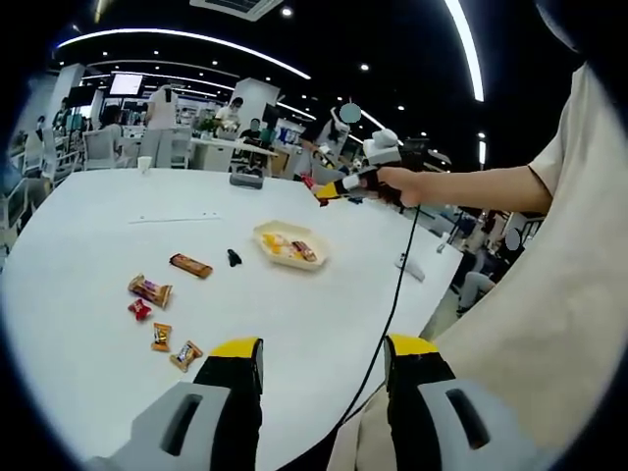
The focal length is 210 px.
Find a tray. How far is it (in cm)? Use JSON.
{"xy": [292, 233], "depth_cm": 62.1}
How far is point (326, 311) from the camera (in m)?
0.385
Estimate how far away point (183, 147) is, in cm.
201.3
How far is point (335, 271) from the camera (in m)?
0.531
